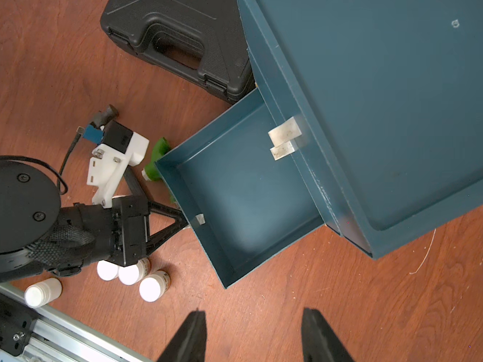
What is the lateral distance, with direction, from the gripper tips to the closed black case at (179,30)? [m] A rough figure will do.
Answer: Left: 0.11m
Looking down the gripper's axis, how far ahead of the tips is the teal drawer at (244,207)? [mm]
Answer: ~259mm
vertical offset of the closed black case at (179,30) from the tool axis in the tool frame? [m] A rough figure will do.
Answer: Up: 0.12m
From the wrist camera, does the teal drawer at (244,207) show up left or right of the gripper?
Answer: Left
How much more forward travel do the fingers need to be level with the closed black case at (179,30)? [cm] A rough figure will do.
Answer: ~31cm
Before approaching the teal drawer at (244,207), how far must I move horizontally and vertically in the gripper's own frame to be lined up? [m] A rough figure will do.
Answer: Left: 0.02m / down: 0.10m
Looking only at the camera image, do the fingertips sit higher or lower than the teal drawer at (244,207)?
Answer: Lower
